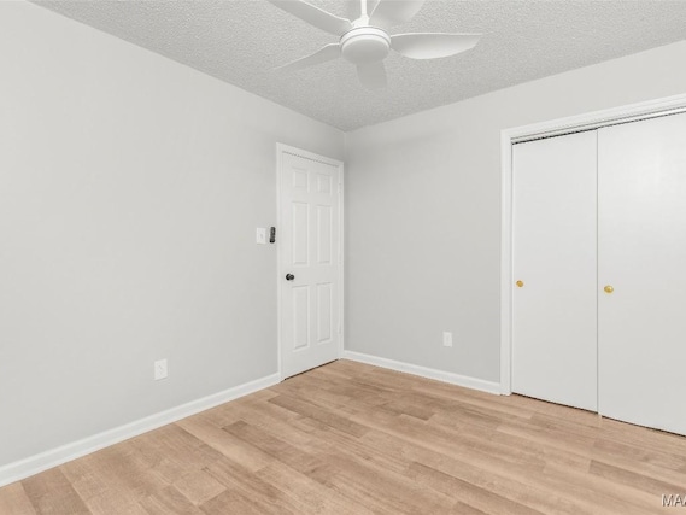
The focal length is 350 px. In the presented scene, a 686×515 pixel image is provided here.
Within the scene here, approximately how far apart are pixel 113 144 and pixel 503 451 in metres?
2.98

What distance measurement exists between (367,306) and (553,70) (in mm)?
2578

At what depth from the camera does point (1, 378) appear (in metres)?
1.82

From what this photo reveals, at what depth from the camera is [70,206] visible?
2046mm

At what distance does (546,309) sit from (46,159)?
11.3 feet

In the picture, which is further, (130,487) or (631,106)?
(631,106)

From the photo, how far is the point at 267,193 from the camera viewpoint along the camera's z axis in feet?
10.1

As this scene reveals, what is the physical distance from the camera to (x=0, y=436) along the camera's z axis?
1.81 meters

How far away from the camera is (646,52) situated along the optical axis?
7.33 feet

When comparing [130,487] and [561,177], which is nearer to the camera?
[130,487]

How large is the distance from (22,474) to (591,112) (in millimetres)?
4069

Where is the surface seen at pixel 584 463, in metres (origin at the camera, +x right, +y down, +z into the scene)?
(1.32, 1.13, 1.88)

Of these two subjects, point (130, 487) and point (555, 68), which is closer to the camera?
point (130, 487)

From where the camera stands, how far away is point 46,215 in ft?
6.43

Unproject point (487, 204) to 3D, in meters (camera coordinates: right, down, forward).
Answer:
(1.22, -0.45, 2.91)

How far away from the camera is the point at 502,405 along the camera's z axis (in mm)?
2636

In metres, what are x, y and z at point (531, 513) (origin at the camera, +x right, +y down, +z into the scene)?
(0.84, 1.13, 1.53)

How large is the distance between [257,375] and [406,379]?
1.34 metres

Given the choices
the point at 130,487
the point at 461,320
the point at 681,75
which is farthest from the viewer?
the point at 461,320

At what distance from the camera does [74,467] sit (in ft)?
6.42

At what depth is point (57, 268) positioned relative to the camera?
200 cm

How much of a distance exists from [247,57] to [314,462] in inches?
101

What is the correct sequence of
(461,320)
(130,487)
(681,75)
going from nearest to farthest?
(130,487) < (681,75) < (461,320)
